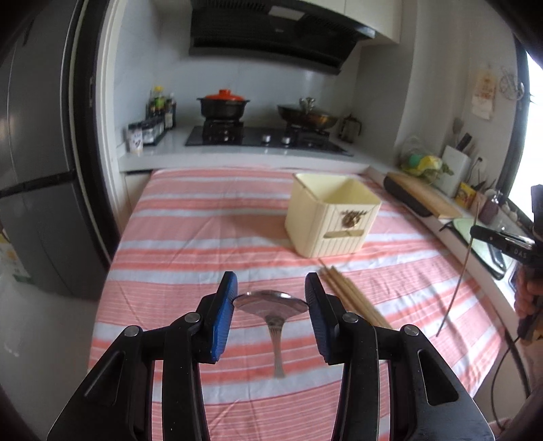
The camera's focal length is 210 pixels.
camera distance: the point at x=233, y=137 less than the point at x=286, y=262? Write 1 for yes and 0 for no.
=> 0
Depth reading at the point at x=304, y=66?
=> Roughly 1.002 meters from the viewpoint.
Camera-to-point at x=329, y=123 range?
=> The depth is 0.907 meters.
Depth estimate for the point at x=238, y=372, please.
=> That's 0.213 meters.
Pick the farther one: the point at x=321, y=396 or the point at x=313, y=345.
=> The point at x=313, y=345, by depth.
How far does the point at x=233, y=137 sit from the point at x=286, y=262?
=> Approximately 0.686 meters.
